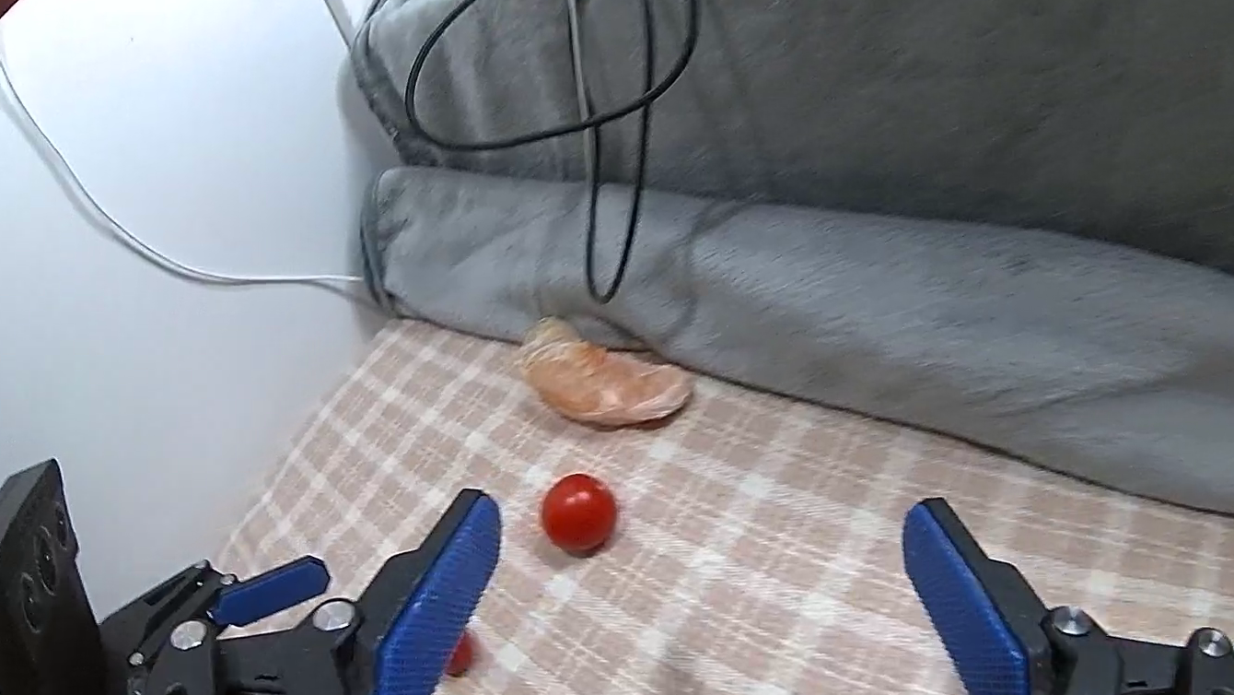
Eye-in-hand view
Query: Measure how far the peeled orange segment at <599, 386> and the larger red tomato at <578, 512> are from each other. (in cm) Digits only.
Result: 7
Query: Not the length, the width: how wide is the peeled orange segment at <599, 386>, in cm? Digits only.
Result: 4
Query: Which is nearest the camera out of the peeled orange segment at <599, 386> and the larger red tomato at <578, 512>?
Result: larger red tomato
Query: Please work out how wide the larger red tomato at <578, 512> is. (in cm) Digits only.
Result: 3
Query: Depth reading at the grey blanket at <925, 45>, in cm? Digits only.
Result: 16
